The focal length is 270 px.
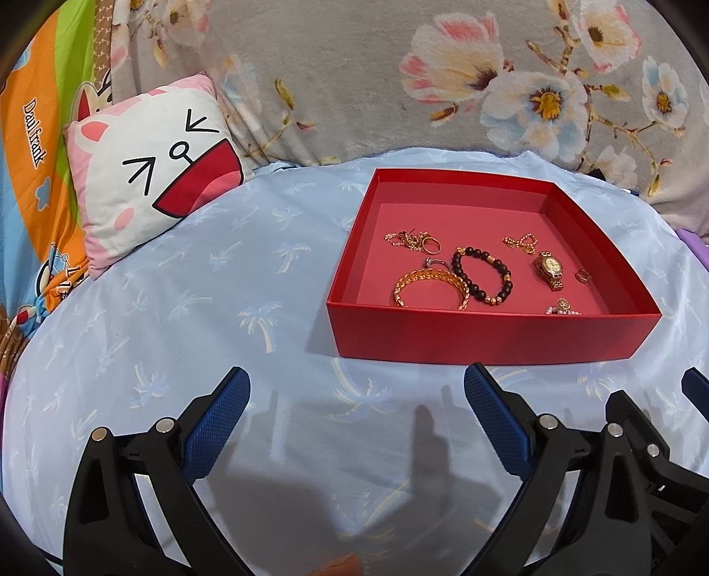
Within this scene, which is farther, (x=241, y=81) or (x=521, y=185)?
(x=241, y=81)

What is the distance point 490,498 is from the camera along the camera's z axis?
0.093 meters

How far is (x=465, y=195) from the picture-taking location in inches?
12.30

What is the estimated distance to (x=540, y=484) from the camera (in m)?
0.039

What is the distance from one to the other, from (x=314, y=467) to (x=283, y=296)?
0.144m

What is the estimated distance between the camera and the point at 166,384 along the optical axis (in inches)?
6.26

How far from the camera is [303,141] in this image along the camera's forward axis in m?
0.482

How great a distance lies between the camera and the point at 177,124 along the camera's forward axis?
0.340m

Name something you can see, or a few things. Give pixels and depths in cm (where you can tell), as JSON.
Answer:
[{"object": "gold chain", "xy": [521, 242]}, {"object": "gold watch", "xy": [550, 268], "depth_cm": 19.8}, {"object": "dark bead bracelet", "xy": [483, 279]}, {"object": "gold bangle", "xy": [430, 286]}, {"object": "shallow red box", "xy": [488, 337], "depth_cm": 13.7}, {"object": "cat-face cushion", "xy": [151, 173], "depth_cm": 32.2}]

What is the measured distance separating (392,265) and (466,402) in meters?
0.139

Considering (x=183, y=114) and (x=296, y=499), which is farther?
(x=183, y=114)

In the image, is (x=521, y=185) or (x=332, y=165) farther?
(x=332, y=165)

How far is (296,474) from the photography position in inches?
4.55

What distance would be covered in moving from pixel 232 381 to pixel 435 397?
0.111 m

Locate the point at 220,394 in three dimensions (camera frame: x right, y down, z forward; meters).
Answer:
(-0.046, 0.036, 0.081)

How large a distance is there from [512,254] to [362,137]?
0.365 m

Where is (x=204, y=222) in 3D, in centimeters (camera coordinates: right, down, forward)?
(-23.5, -10.3, 37.3)

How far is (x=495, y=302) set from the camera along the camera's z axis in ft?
0.630
